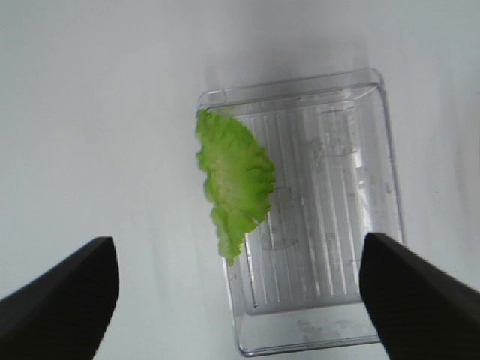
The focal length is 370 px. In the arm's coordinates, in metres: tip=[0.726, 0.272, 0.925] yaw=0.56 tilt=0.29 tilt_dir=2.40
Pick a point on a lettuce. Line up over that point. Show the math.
Lettuce: at (235, 163)
Spot straight below the gripper: (251, 183)
Gap right in the image ≈ -0.013 m
Gap up in the image ≈ 0.017 m
Image right, in the arm's axes = (cos(yaw), sin(yaw)) = (cos(0.56), sin(0.56)) = (0.847, 0.531)
Image up, in the arm's axes = (-sin(yaw), cos(yaw)) = (-0.531, 0.847)
Move = gap right × image right + gap up × image up = -0.013 × (0.847, 0.531) + 0.017 × (-0.531, 0.847) = (-0.020, 0.007) m
New position = tip + move = (0.726, 0.272) + (-0.020, 0.007) = (0.706, 0.279) m
Distance to move = √((-0.020)² + 0.007²) = 0.021 m
Already lined up (within 0.02 m)? 0.021 ≥ 0.02, so no
